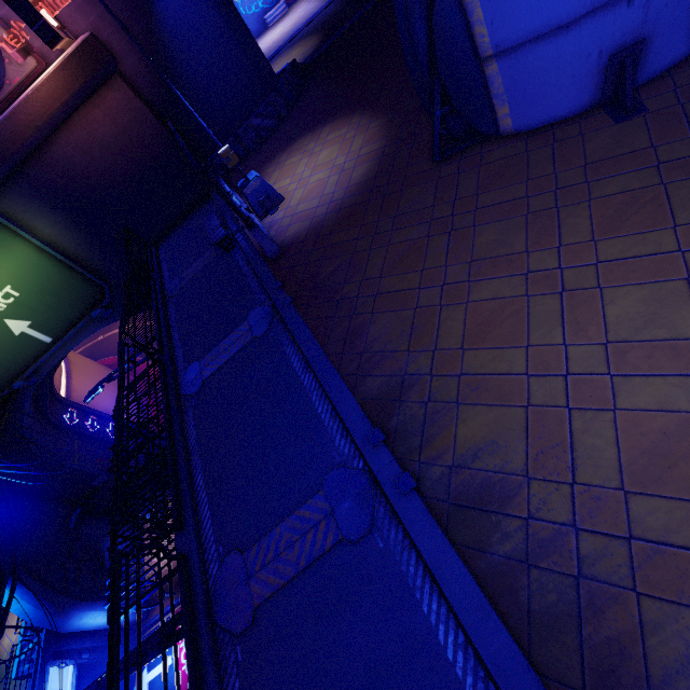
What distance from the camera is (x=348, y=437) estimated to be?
5.63 metres

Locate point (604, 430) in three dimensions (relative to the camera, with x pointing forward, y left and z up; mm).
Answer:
(3908, -2937, -971)

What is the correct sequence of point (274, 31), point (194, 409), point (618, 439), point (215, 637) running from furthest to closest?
point (274, 31) > point (194, 409) > point (215, 637) > point (618, 439)

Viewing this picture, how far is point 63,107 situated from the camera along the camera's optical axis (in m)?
11.7

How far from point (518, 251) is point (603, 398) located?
272 cm

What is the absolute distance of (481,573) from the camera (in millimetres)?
3807

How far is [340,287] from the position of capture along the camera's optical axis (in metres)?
7.51

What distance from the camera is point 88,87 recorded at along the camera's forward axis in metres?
11.7

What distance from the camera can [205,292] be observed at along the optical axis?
425 inches

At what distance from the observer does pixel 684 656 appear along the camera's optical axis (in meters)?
2.87

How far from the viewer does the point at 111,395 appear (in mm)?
29016

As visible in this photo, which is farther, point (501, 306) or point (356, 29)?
point (356, 29)

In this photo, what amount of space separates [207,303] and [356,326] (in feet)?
19.0

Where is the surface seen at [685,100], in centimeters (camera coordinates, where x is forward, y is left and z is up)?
(559, -551, 395)

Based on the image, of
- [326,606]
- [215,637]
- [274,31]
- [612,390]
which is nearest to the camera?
[612,390]

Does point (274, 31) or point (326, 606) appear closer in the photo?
point (326, 606)

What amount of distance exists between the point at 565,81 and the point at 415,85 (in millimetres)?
2877

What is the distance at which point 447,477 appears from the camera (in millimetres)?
4477

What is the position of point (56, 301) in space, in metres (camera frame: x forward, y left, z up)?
(14.66, 12.26, 1.86)

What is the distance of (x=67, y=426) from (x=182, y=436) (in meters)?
20.4

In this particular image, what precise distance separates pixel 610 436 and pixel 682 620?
1617 mm

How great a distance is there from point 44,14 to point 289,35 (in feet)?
59.1

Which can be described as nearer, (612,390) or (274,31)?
(612,390)
